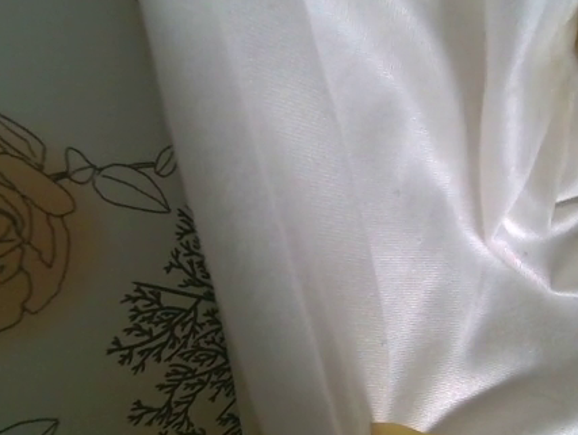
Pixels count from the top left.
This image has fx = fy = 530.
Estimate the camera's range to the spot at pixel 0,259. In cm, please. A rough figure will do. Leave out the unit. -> 7
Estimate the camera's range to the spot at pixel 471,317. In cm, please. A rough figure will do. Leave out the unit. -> 13
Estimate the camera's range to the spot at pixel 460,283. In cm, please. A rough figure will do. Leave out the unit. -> 12
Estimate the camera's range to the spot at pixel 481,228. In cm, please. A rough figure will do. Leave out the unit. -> 13
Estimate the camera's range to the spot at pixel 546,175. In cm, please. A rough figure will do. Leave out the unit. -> 13
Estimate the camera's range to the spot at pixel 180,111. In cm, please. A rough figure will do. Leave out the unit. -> 8
